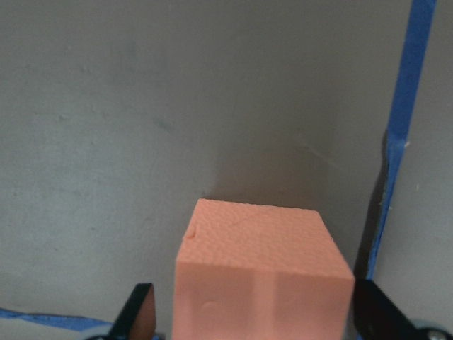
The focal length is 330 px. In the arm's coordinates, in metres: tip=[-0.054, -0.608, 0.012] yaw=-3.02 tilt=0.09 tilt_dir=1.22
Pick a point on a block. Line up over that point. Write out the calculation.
Block: at (263, 273)
Where the gripper would land: (251, 276)
Gap right in the image ≈ 0.002 m
Gap up in the image ≈ 0.035 m
Image right, in the arm's axes = (cos(yaw), sin(yaw)) = (cos(-3.02), sin(-3.02)) = (-0.993, -0.121)
Image up, in the arm's axes = (-sin(yaw), cos(yaw)) = (0.121, -0.993)
Move = gap right × image right + gap up × image up = 0.002 × (-0.993, -0.121) + 0.035 × (0.121, -0.993) = (0.002, -0.035) m
Target = tip + move = (-0.054, -0.608) + (0.002, -0.035) = (-0.052, -0.643) m
Length of the move = √(0.002² + (-0.035)²) = 0.035 m
Lined up before moving (within 0.02 m)? 0.035 ≥ 0.02, so no
